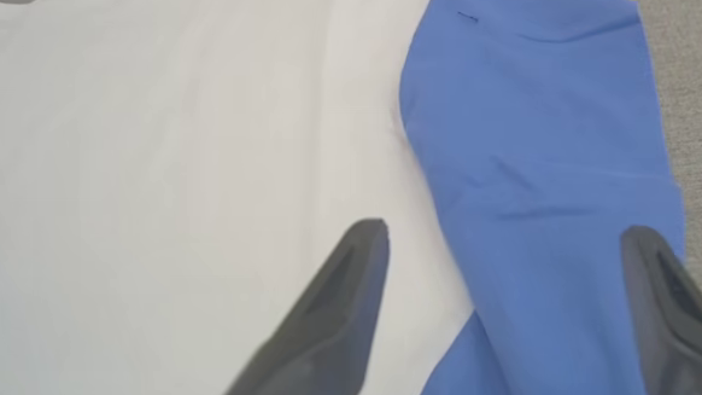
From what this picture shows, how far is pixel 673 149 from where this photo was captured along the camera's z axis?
213mm

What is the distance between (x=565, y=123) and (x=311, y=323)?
0.18 metres

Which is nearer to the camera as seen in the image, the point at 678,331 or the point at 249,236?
the point at 678,331

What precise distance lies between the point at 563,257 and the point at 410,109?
0.319 feet

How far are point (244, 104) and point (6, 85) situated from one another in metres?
0.17

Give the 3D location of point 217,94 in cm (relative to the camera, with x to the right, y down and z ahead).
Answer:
(-6.4, -5.1, 31.9)

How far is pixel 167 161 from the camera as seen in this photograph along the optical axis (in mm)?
295

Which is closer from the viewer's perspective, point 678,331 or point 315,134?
point 678,331

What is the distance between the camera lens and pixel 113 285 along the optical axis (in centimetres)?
25.9

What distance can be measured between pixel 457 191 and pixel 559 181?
3.7 cm

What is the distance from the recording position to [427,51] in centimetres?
27.9

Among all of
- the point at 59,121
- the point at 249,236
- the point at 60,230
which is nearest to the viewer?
the point at 249,236

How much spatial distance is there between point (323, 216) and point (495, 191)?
7.2 centimetres

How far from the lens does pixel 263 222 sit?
25.4 cm

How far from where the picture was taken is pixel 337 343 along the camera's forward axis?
82 mm

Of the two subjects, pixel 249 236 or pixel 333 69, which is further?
pixel 333 69

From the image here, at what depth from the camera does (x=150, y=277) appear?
0.839 ft

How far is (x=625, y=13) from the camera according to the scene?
24.8cm

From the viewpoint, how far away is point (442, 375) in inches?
7.26

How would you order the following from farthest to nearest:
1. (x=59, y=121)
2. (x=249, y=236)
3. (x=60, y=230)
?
1. (x=59, y=121)
2. (x=60, y=230)
3. (x=249, y=236)

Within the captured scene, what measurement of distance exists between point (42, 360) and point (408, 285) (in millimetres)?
139

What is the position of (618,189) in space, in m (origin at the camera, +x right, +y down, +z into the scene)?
(0.095, -0.003, 0.198)

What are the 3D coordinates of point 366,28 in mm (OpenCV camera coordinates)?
(10, -90, 325)
